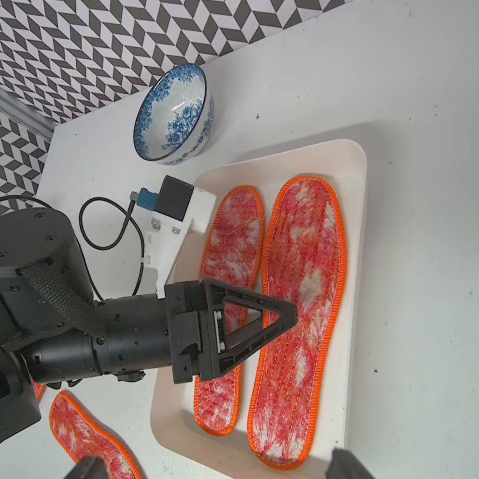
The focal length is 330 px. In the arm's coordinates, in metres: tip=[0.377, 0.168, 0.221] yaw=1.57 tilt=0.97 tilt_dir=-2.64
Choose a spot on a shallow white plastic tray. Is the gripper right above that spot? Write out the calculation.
Shallow white plastic tray: at (335, 159)
Where the gripper would land: (350, 427)
Error right in the image ~ 0.021 m (measured in the arm's xy plane; from this camera angle, the point appears left of the landing spot)
Error up in the image ~ 0.208 m
Image right, in the arm's axes = (cos(yaw), sin(yaw)) = (cos(1.57), sin(1.57)) = (0.001, 1.000)
Image up, in the arm's axes = (-sin(yaw), cos(yaw)) = (-1.000, 0.001)
Move = error right * image right + error up * image up = 0.021 * (0.001, 1.000) + 0.208 * (-1.000, 0.001) = (-0.208, 0.021) m
New position = tip + move = (0.377, 0.168) + (-0.208, 0.021) = (0.169, 0.189) m
Distance to move = sqrt((-0.208)**2 + 0.021**2) = 0.209 m
Lined up (within 0.02 m)? 0.209 >= 0.02, so no
